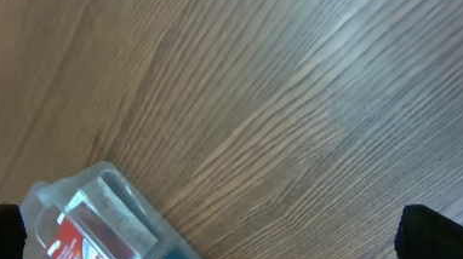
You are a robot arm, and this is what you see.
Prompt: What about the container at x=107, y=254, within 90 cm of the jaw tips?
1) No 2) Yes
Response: 2

